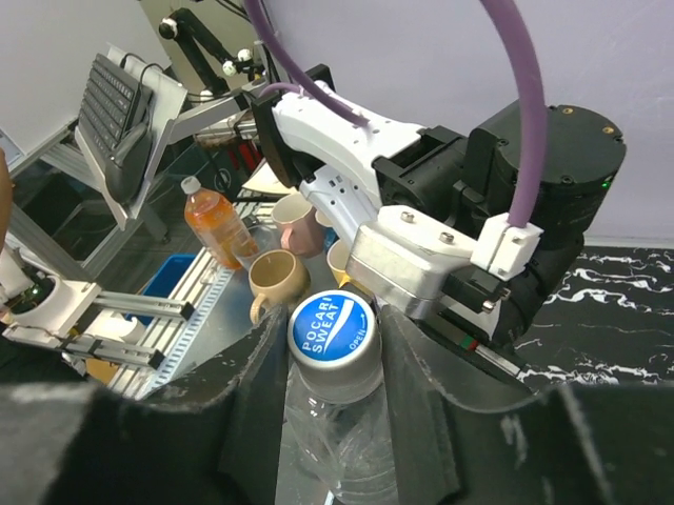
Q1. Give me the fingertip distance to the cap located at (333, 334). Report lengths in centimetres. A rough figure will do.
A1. ~2 cm

